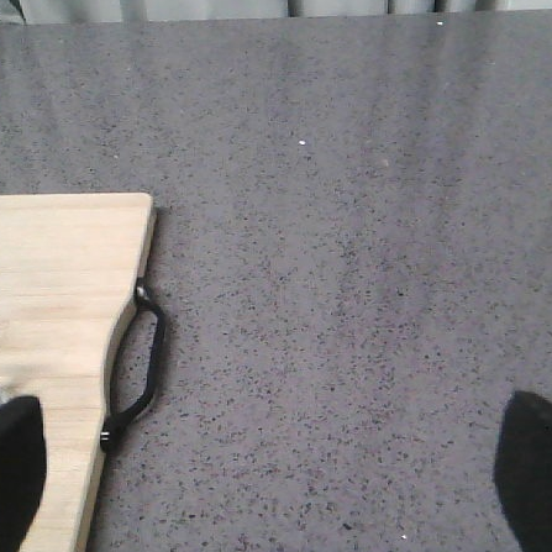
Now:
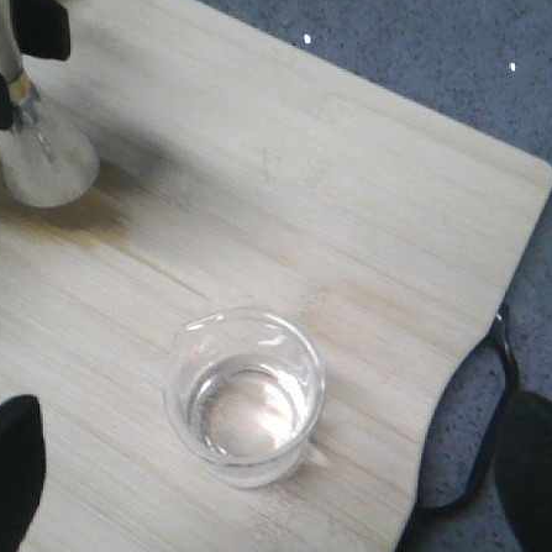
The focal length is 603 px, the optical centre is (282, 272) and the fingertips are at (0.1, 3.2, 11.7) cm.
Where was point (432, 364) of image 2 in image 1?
[96, 329]
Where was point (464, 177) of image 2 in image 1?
[90, 220]
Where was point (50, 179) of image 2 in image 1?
out of view
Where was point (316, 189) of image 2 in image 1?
out of view
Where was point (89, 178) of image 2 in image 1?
out of view
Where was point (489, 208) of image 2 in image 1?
[112, 230]
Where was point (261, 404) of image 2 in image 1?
out of view
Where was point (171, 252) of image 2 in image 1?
out of view
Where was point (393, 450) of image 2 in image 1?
[81, 388]
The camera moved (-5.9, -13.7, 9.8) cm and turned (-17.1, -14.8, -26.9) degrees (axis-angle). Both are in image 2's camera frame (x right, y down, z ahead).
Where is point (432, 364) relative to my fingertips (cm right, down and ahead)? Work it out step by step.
Same point in image 1: (96, 329)
Lens distortion: small
Without the rotation = (96, 329) rotated by (17.1, 14.8, 26.9) degrees = (286, 100)
Parallax in y = 100 − 364 = -264 px
Pixels from centre = 100 − 272 = -172 px
Depth = (focal length × move down − pixels from centre × move ahead) ÷ parallax = (603 × (-13.7) − (-172) × 9.8) ÷ (-264) = (-8261.1 − (-1685.6)) ÷ (-264) = -6575.5 ÷ (-264) = 24.9 cm
Right of the camera = (x − centre x) × depth ÷ focal length = (432 − 282) × 24.9 ÷ 603 = 6.2 cm
Down from the camera = (y − centre y) × depth ÷ focal length = (364 − 272) × 24.9 ÷ 603 = 3.8 cm
From the fingertips = (right, down, depth) − fingertips = (6.2, 3.8, 24.9) − (0.1, 3.2, 11.7) = (6.1, 0.6, 13.2) cm
Would closing now pinch that exact spot? no
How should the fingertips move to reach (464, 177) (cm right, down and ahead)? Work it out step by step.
Same point in image 1: (90, 220)
Lens distortion: small
Without the rotation = (90, 220) rotated by (17.1, 14.8, 26.9) degrees = (327, -11)
Parallax in y = -11 − 177 = -188 px
Pixels from centre = -11 − 272 = -283 px
Depth = (focal length × move down − pixels from centre × move ahead) ÷ parallax = (603 × (-13.7) − (-283) × 9.8) ÷ (-188) = (-8261.1 − (-2773.4)) ÷ (-188) = -5487.7 ÷ (-188) = 29.2 cm
Right of the camera = (x − centre x) × depth ÷ focal length = (464 − 282) × 29.2 ÷ 603 = 8.8 cm
Down from the camera = (y − centre y) × depth ÷ focal length = (177 − 272) × 29.2 ÷ 603 = -4.6 cm
From the fingertips = (right, down, depth) − fingertips = (8.8, -4.6, 29.2) − (0.1, 3.2, 11.7) = (8.7, -7.8, 17.5) cm
Would closing now pinch that exact spot? no
